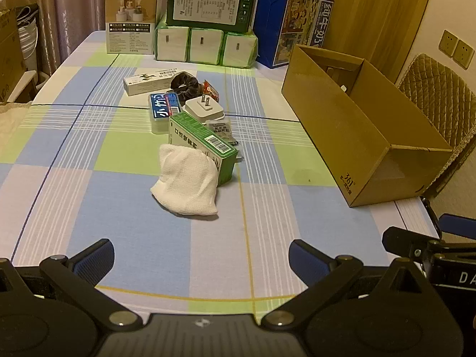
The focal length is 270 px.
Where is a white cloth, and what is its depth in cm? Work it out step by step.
Location: (186, 187)
Edges: (181, 214), (192, 148)
Size in the image = √((192 - 181)² + (214 - 148)²) = 67 px
True size ≈ 8.4 cm
Distance from the camera = focal length · true size / size in the image = 270 · 8.4 / 67 = 33.9 cm
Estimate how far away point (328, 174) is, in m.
0.431
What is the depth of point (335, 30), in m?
0.771
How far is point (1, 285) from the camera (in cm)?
7.0
